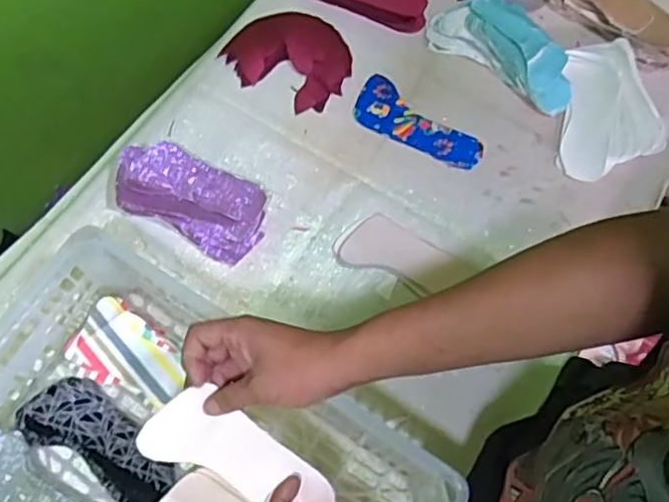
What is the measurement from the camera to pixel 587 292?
0.456 m

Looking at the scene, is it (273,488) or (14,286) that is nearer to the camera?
(273,488)

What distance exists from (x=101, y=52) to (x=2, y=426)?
77.1 cm

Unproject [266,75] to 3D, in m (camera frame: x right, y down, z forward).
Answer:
(-0.090, -0.233, 0.841)

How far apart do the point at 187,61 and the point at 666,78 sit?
0.869m

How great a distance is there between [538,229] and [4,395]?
24.95 inches

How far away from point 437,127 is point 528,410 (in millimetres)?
365

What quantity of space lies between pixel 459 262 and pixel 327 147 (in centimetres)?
22.1

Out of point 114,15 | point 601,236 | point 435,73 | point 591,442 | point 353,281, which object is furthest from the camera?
point 114,15

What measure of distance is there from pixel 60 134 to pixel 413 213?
0.863 metres

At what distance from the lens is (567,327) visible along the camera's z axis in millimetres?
467

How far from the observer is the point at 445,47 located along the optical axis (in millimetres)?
869

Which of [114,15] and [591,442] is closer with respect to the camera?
[591,442]

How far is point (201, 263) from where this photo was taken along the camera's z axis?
764 mm

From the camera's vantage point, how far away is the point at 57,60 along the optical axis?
1144 millimetres

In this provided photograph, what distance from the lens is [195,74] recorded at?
33.61 inches

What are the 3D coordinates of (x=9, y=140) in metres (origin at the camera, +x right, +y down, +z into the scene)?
(-0.645, -0.219, 1.244)

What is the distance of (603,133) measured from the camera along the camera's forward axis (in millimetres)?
822

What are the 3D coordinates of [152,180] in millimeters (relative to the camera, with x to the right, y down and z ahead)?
(-216, -84, 752)

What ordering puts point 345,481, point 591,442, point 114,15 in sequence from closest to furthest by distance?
point 591,442 < point 345,481 < point 114,15

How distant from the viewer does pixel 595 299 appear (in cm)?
45.4

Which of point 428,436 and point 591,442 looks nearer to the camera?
point 591,442

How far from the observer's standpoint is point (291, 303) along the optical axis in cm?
74.4
